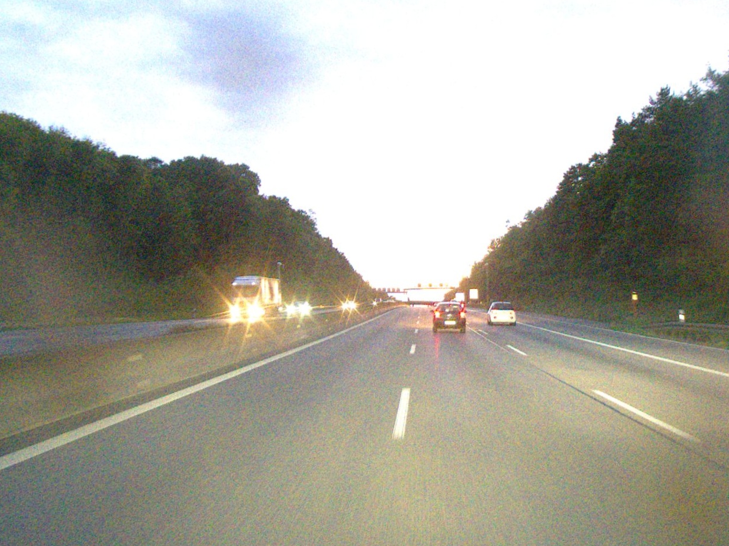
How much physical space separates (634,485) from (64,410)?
297 inches

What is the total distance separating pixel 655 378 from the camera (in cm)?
1937

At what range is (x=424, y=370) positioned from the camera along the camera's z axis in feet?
69.5

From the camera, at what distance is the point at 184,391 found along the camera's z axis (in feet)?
53.1

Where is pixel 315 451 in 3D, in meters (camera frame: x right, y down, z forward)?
(-0.50, 1.75, 9.75)

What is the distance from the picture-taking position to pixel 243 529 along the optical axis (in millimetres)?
6415

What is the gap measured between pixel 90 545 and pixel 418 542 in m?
2.04

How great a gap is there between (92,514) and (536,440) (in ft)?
17.3

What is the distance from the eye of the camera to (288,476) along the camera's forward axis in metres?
8.31

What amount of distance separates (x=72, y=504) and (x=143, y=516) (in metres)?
0.85

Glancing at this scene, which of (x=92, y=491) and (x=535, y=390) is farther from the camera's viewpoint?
(x=535, y=390)

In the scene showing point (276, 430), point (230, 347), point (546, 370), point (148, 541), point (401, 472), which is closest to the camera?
point (148, 541)

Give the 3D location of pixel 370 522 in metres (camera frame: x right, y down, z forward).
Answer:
(0.04, 1.65, 6.57)

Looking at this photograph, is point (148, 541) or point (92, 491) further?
point (92, 491)

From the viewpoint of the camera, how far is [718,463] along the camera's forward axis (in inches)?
355

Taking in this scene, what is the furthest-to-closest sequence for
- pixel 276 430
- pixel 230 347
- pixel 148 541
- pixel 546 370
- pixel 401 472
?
1. pixel 230 347
2. pixel 546 370
3. pixel 276 430
4. pixel 401 472
5. pixel 148 541

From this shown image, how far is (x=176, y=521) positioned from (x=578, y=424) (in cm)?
671

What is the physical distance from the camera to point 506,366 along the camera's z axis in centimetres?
2303

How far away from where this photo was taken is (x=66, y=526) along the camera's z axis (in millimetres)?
6518

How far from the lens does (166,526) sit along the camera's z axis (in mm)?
6510

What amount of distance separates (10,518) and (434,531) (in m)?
3.02

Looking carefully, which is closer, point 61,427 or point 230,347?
point 61,427

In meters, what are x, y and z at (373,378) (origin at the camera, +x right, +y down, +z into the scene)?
(0.18, 2.02, 19.13)
